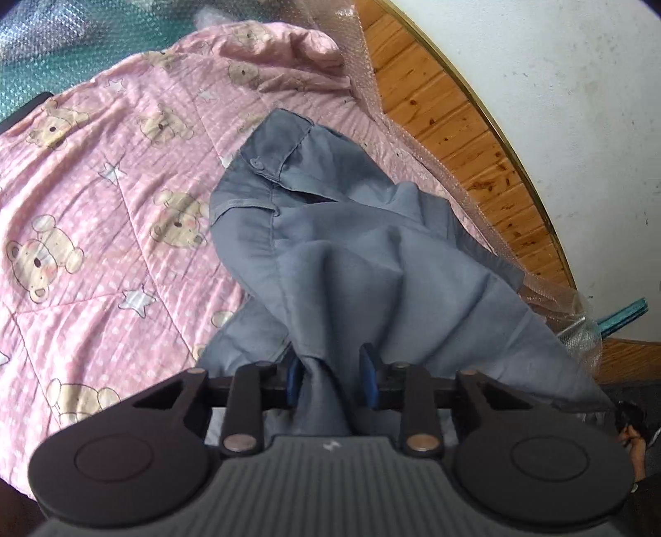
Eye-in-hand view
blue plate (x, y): not in the image
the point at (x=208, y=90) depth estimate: 32.7 cm
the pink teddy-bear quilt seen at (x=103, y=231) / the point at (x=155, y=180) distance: 7.3 cm
